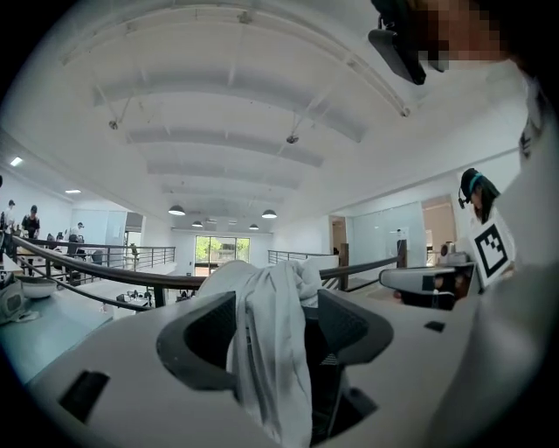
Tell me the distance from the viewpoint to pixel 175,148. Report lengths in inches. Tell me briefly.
The depth of pixel 175,148 is 128.1in.
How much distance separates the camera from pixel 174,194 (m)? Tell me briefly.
Looking through the camera, pixel 174,194 is about 5.294m away.
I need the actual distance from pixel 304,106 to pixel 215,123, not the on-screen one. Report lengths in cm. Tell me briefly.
The 3D distance between pixel 304,106 and pixel 215,123 comes to 230.5cm.
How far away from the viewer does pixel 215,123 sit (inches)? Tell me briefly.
Relative to the camera, pixel 215,123 sits at a depth of 109.5in.
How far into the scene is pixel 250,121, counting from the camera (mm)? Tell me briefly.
Pixel 250,121 sits 2822mm from the camera.
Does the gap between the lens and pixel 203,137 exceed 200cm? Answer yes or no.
yes
